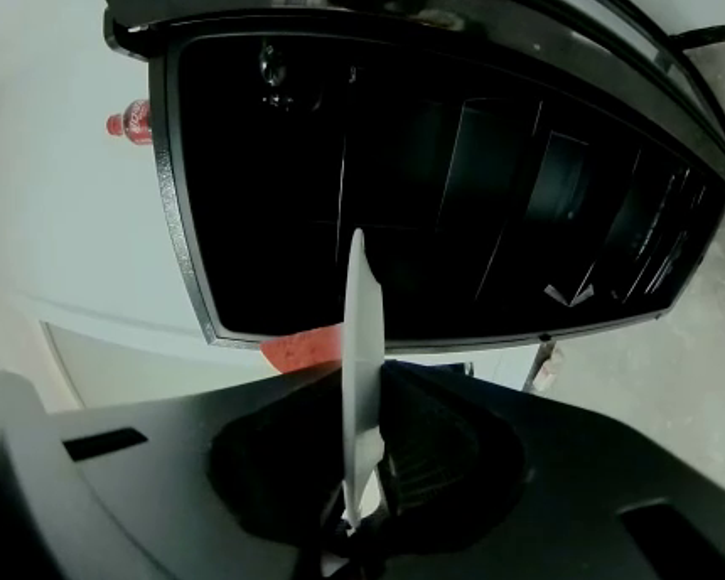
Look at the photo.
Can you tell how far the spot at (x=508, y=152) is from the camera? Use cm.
It's about 44.8 centimetres away.

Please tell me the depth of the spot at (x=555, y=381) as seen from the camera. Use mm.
895 millimetres from the camera.

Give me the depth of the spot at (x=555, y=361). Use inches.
Maybe 34.7 inches.

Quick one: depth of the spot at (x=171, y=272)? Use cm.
63.2 centimetres or so.

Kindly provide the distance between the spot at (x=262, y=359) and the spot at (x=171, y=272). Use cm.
Looks like 37.8 centimetres.

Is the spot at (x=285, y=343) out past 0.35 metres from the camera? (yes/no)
no

